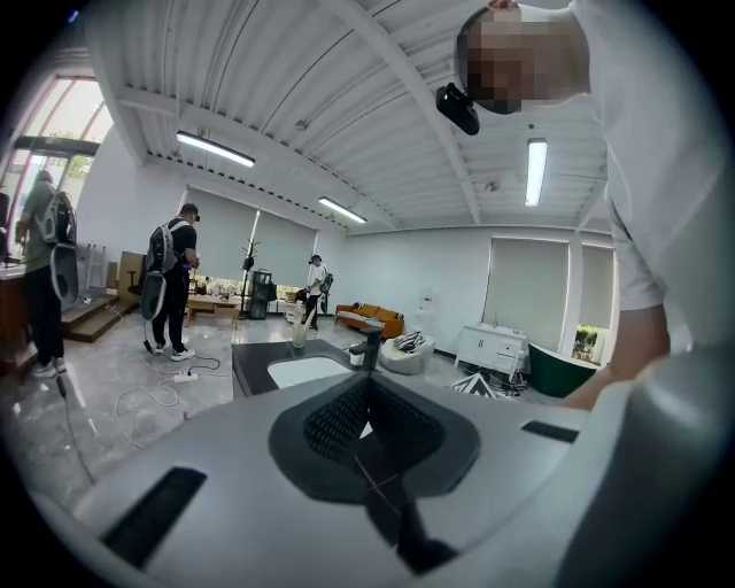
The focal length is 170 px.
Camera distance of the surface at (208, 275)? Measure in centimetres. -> Roughly 301.3 cm from the viewpoint.
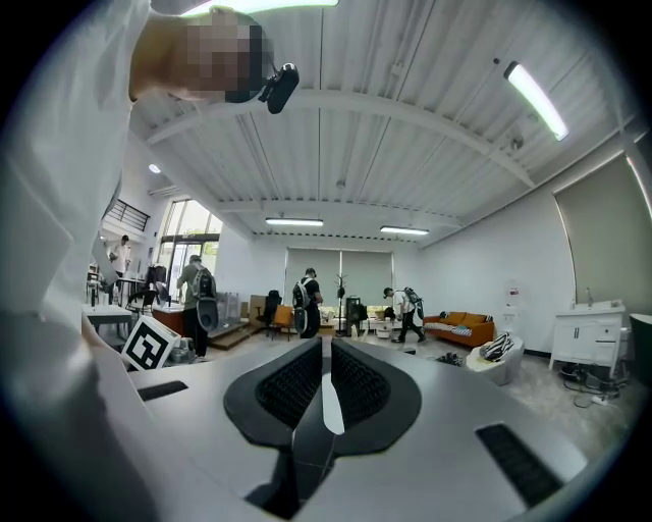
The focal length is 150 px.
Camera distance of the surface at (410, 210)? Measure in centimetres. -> Roughly 294.4 cm from the viewpoint.
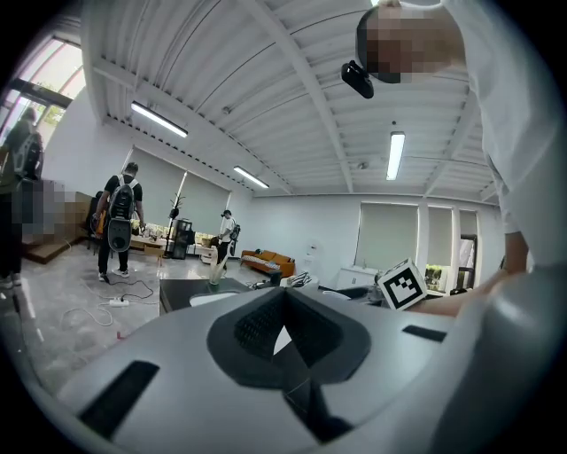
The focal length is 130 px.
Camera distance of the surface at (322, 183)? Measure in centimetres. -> Roughly 363.1 cm from the viewpoint.
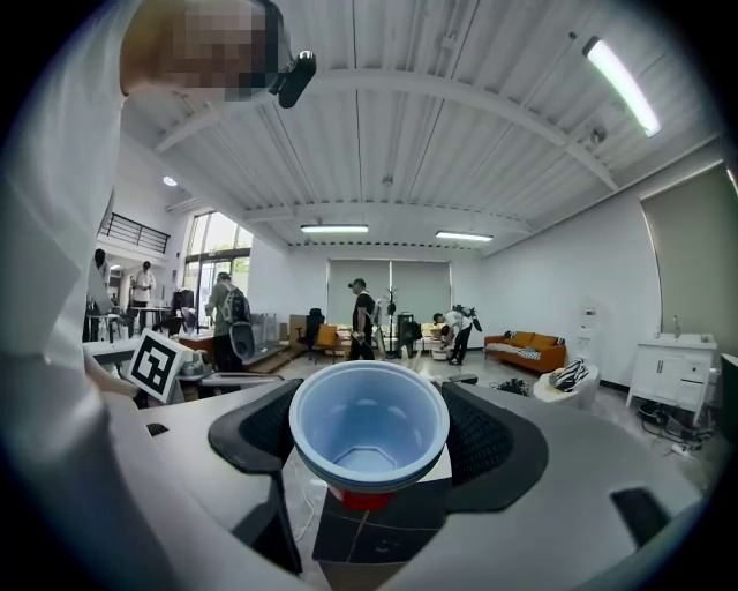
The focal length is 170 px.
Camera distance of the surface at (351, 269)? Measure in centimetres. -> Roughly 471.6 cm from the viewpoint.
